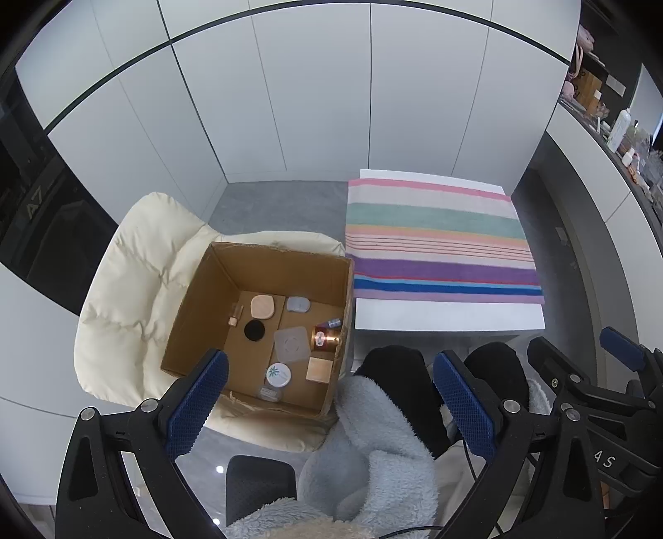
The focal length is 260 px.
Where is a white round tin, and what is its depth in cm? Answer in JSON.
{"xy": [279, 374], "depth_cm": 54.2}
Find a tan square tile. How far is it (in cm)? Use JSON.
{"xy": [319, 369], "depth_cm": 51.9}
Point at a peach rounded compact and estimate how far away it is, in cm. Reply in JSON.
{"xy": [262, 307], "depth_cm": 61.6}
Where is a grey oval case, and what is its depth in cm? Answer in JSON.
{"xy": [298, 305], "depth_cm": 62.7}
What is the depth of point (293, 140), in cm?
117.6
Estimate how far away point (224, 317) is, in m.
0.585
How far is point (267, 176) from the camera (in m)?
1.431
